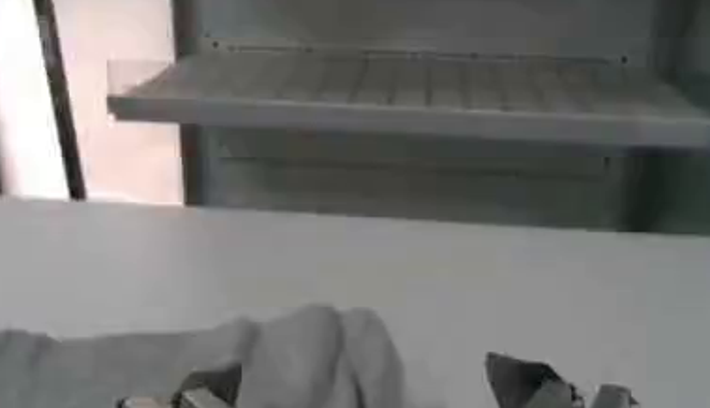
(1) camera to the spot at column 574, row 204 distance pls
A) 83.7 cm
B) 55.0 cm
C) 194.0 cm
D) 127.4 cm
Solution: D) 127.4 cm
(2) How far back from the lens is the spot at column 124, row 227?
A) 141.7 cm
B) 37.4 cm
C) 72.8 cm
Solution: B) 37.4 cm
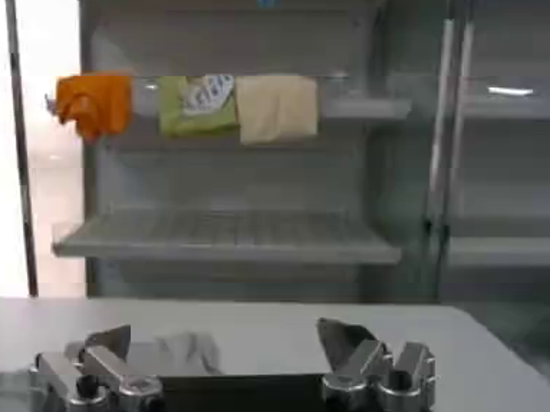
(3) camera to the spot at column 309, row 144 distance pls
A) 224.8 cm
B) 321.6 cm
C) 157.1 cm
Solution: C) 157.1 cm
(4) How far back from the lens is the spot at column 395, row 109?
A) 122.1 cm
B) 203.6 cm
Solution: A) 122.1 cm
